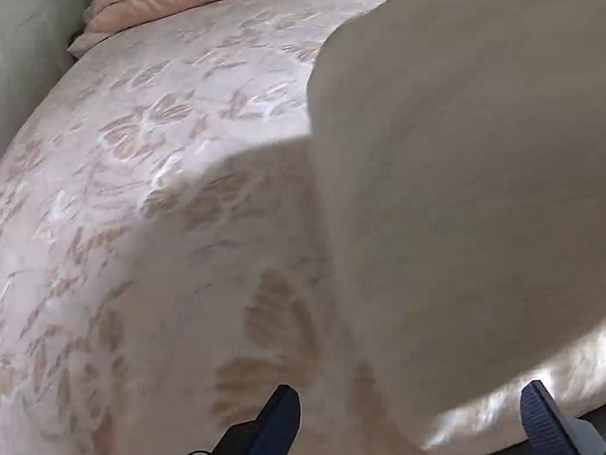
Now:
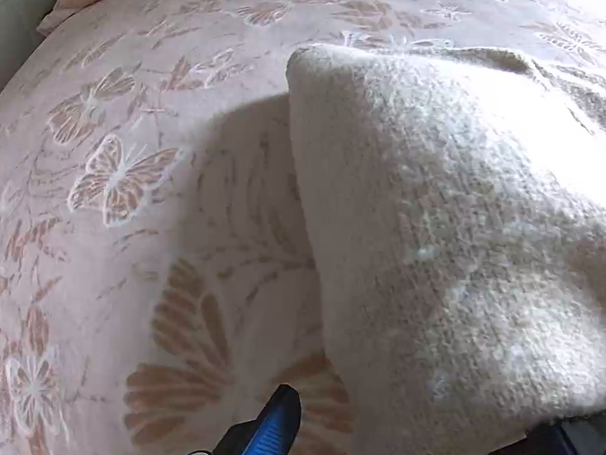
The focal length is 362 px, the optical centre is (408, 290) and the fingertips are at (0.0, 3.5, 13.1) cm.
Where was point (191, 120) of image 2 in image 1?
[259, 148]
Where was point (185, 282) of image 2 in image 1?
[274, 287]
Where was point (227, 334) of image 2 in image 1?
[316, 332]
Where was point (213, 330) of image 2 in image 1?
[303, 328]
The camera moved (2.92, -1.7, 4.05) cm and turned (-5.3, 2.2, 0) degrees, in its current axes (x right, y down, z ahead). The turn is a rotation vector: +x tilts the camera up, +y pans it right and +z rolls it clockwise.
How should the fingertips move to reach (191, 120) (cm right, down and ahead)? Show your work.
Same point in image 1: (259, 148)
Lens distortion: too large to triangulate
Depth by eye ≈ 22.3 cm
Right of the camera ≈ -16.9 cm
Down from the camera ≈ -13.3 cm
From the fingertips = (right, down, depth) − fingertips = (-16.9, -13.3, 22.3) − (0.0, 3.5, 13.1) = (-16.9, -16.8, 9.2) cm
Between the fingers? no
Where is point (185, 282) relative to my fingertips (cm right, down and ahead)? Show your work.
Same point in image 1: (274, 287)
Lens distortion: too large to triangulate
Depth by eye ≈ 16.8 cm
Right of the camera ≈ -12.0 cm
Down from the camera ≈ -0.4 cm
From the fingertips = (right, down, depth) − fingertips = (-12.0, -0.4, 16.8) − (0.0, 3.5, 13.1) = (-12.0, -3.9, 3.7) cm
Between the fingers? no
